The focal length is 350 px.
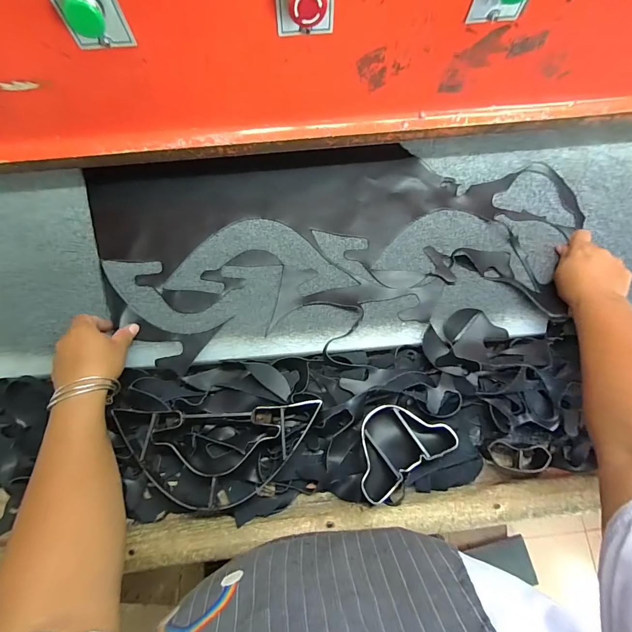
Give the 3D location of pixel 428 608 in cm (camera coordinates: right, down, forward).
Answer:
(7.0, 18.3, 21.9)

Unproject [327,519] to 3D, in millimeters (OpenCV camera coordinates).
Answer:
(13, 240, 412)

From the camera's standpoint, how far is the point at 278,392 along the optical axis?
18.44 inches

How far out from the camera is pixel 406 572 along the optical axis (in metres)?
0.24

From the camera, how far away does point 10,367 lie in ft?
1.53

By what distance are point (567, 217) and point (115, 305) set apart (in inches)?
27.52

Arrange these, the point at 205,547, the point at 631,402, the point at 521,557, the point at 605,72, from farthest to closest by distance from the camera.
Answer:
1. the point at 521,557
2. the point at 605,72
3. the point at 205,547
4. the point at 631,402

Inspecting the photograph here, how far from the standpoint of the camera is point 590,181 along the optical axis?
0.57m

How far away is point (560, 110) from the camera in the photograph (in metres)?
0.52

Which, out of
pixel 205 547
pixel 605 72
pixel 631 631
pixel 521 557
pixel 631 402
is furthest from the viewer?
pixel 521 557

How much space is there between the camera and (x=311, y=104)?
1.564 feet

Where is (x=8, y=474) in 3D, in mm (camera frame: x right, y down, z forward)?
(-386, 199, 440)

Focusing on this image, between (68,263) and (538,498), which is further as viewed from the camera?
(68,263)

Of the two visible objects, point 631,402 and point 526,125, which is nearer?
point 631,402

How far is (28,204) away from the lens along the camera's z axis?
540 mm

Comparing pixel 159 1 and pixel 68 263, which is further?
pixel 68 263

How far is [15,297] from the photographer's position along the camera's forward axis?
0.49 metres

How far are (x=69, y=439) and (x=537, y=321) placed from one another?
0.59 meters

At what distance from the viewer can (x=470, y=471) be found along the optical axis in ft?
1.48

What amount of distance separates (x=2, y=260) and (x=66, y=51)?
311 millimetres

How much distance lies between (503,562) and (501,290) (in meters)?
1.15

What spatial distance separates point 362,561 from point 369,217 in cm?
44.1

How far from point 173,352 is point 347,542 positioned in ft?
1.08
